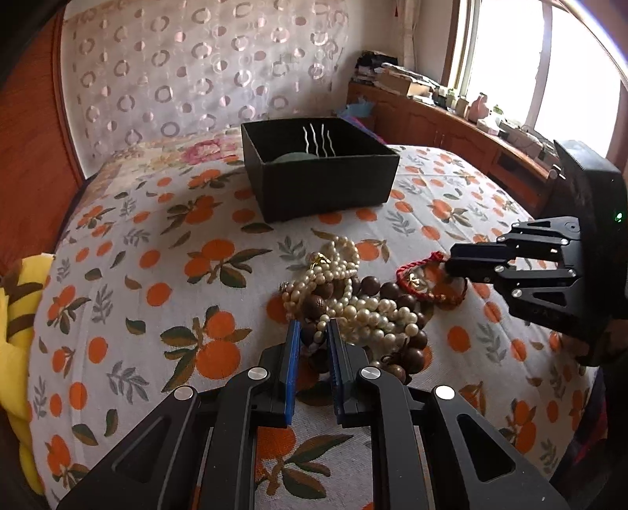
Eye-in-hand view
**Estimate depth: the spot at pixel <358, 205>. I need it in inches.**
Roughly 8.9 in.

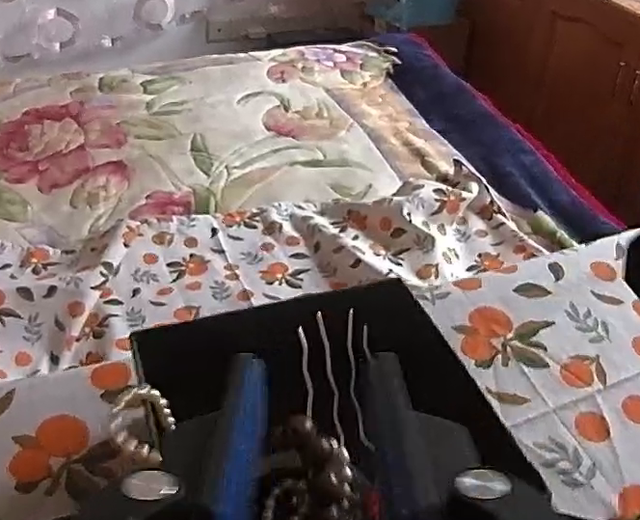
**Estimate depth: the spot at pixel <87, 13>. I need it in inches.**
Roughly 68.7 in.

